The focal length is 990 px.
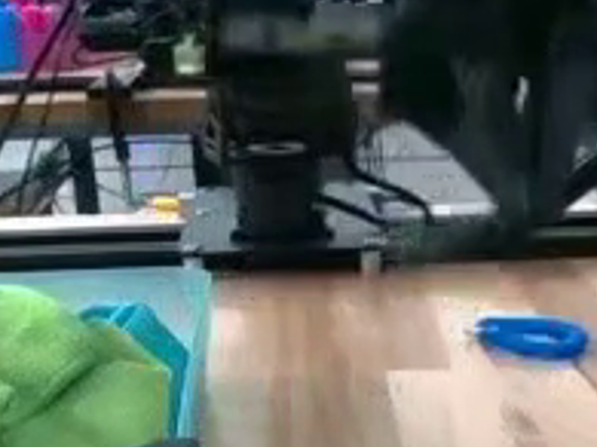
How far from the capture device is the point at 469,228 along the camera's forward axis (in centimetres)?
69.0

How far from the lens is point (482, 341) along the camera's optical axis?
1.775ft

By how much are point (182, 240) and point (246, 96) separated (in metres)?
0.14

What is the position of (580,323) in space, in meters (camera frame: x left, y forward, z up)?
(-0.163, 0.560, -0.057)

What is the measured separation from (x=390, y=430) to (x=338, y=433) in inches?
0.95

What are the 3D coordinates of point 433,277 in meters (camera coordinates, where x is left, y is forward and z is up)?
(-0.088, 0.642, -0.036)

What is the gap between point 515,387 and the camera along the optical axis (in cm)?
48.5

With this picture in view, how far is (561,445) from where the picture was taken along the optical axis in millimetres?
428

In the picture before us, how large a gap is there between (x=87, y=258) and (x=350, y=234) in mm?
191

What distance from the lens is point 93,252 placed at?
730mm

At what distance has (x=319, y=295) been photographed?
2.022 feet

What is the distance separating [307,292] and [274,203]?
9.9 cm

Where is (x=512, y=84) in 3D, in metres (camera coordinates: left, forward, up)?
(-0.068, 0.318, 0.043)

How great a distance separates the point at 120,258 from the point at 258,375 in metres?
0.24

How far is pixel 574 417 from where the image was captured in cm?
45.3

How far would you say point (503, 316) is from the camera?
56.1 centimetres

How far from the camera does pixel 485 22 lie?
31.9cm
